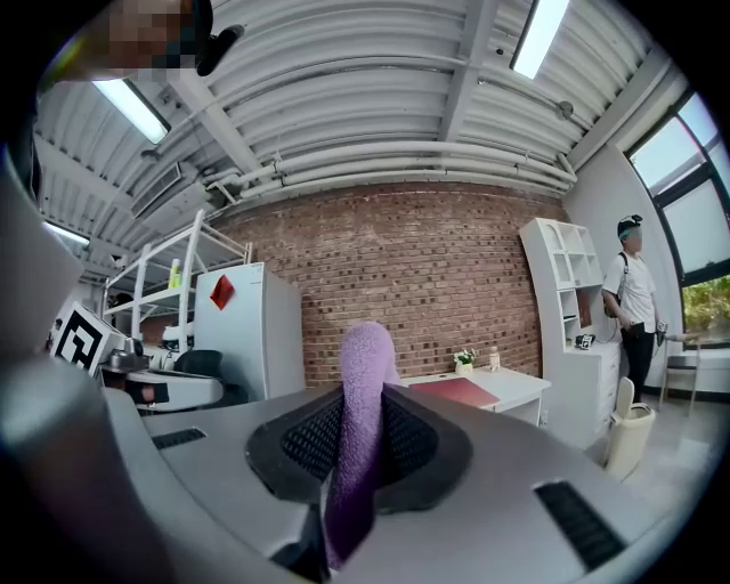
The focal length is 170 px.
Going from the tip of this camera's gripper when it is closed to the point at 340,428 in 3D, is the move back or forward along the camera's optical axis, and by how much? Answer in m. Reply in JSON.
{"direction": "back", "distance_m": 0.017}

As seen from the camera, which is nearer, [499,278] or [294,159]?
[294,159]

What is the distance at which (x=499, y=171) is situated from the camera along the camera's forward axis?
1.26 metres

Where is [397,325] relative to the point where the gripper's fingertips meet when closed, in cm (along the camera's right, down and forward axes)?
(25.5, 16.6, 120.3)

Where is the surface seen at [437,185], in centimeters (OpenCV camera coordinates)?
(74.1, -115.4, 151.8)

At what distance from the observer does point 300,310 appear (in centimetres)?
129.0

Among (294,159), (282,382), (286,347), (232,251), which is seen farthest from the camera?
(232,251)

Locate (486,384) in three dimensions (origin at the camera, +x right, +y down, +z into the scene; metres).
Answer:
(0.704, 0.510, 0.820)

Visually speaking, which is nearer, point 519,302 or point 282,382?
point 282,382

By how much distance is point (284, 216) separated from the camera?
1541 mm

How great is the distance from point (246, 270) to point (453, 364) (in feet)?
5.05

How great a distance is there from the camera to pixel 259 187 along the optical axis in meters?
1.33

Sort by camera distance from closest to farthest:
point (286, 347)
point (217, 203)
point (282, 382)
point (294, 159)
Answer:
point (282, 382)
point (286, 347)
point (294, 159)
point (217, 203)

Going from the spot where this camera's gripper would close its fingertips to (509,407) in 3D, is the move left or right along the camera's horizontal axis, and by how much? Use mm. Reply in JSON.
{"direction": "right", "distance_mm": 645}

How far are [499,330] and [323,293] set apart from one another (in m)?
1.52

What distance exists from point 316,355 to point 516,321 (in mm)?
1757

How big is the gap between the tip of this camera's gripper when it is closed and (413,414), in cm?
4.8

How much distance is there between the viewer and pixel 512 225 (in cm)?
140.6

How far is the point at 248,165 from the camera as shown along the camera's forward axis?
1225mm

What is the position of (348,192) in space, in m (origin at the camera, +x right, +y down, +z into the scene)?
(-0.167, -1.041, 1.548)

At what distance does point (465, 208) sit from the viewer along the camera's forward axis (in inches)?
57.38

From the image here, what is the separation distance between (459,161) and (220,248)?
2.22 metres

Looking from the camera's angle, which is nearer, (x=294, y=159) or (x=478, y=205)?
(x=294, y=159)

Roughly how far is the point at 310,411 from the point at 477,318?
1546 mm

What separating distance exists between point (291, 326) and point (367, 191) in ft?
4.65

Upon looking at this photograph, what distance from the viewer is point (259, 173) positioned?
3.832ft

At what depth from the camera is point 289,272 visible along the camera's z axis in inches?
56.44
